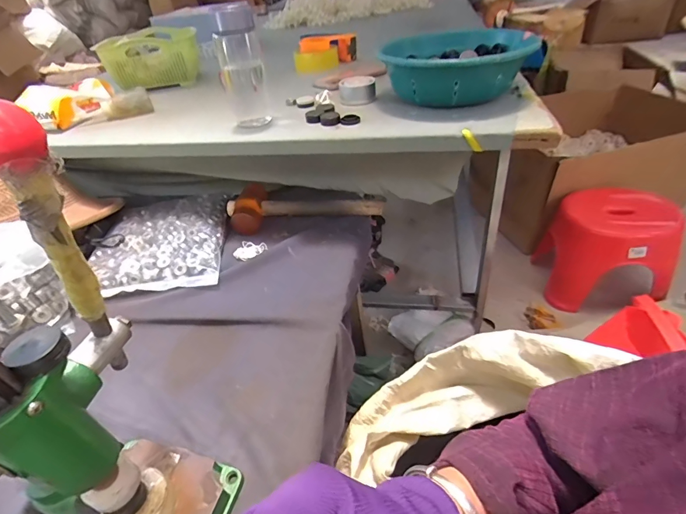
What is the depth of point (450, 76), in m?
0.620
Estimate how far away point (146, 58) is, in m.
0.901
